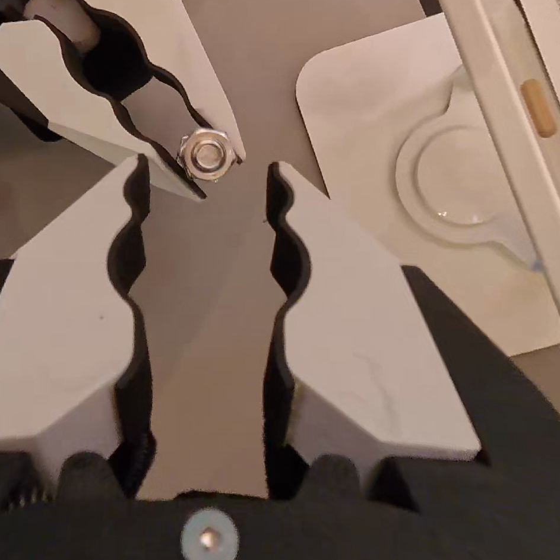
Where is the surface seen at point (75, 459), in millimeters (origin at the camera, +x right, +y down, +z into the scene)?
(-26, 22, 61)

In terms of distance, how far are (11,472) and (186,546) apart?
2.4cm

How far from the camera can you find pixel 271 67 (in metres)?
0.331

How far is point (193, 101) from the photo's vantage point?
164mm

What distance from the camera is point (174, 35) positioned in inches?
6.35

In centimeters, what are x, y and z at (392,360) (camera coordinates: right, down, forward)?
(1.7, 1.2, 8.1)

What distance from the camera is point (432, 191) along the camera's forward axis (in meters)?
0.322

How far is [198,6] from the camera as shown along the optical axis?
12.96 inches

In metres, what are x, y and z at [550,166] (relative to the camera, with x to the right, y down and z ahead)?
(0.083, -0.037, 0.161)

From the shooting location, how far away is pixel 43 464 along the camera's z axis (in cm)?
6.3

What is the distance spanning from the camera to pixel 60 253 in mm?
90

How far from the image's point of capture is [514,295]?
0.330 metres

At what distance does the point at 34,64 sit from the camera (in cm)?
16.0
